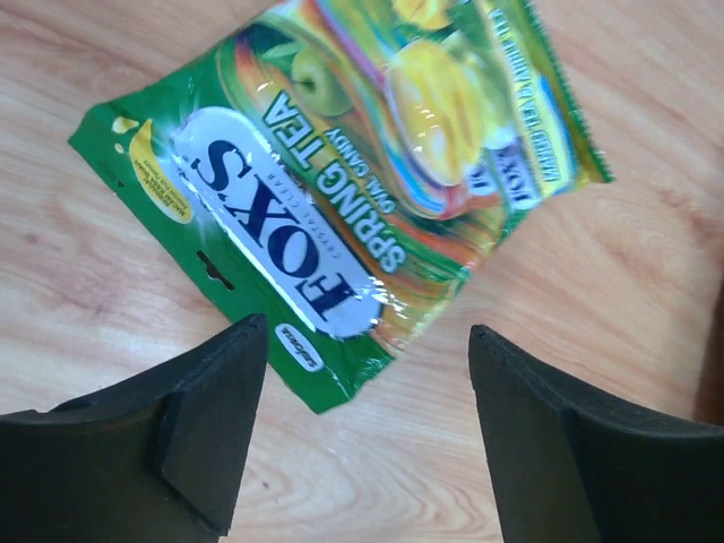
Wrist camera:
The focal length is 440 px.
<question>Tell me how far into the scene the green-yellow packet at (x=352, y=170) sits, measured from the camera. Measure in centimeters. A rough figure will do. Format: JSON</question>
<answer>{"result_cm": 15}</answer>
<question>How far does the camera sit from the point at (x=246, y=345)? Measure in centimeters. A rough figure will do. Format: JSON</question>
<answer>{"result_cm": 12}</answer>
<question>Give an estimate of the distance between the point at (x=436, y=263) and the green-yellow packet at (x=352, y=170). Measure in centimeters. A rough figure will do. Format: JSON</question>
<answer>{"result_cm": 5}</answer>
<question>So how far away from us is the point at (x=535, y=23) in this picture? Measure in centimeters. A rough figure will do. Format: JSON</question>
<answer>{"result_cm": 16}</answer>
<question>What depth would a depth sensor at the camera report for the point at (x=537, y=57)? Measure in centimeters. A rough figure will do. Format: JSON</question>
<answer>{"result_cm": 17}</answer>
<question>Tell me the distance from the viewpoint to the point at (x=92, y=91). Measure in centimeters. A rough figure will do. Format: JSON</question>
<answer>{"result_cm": 16}</answer>
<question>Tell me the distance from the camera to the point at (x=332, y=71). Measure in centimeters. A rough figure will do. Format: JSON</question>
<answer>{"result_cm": 15}</answer>
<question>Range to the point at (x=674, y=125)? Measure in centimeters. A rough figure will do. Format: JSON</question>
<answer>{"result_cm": 22}</answer>
